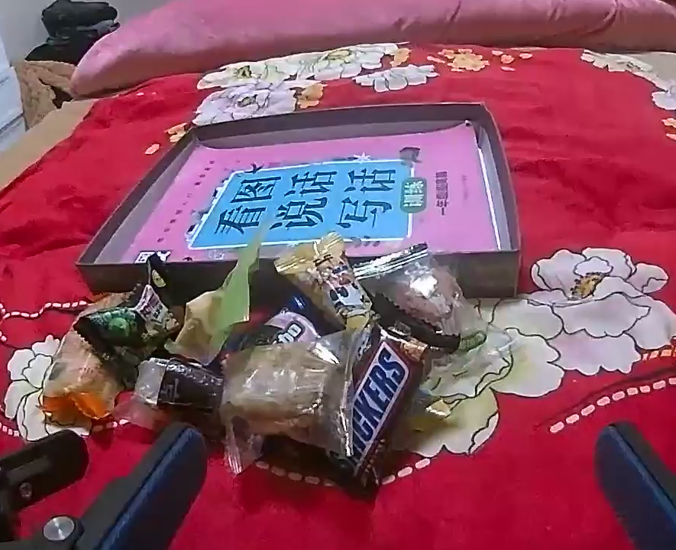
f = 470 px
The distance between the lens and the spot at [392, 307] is 19.6 cm.
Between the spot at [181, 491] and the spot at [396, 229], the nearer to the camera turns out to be the spot at [181, 491].
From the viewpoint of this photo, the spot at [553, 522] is 15.7 cm away.
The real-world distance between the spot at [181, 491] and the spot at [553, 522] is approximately 14.7 cm.
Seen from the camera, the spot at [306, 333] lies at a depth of 23.4 cm.
